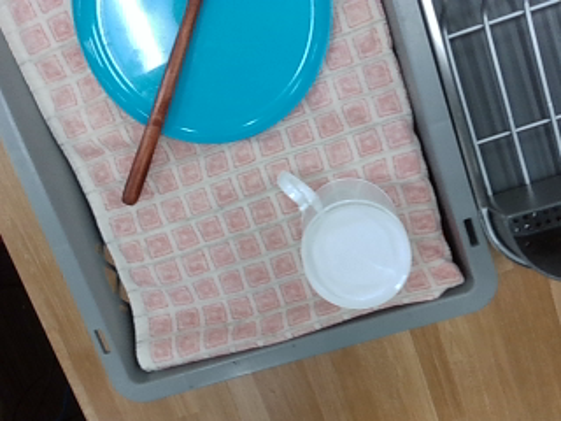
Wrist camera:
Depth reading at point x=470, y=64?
roughly 423 mm
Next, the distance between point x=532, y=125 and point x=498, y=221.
roughly 117 mm
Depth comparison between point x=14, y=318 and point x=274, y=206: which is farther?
point x=14, y=318
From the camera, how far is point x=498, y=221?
roughly 347 mm
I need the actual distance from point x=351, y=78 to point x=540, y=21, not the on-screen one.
roughly 161 mm
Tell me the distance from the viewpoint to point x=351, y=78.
roughly 378 mm
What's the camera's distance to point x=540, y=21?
roughly 413 mm
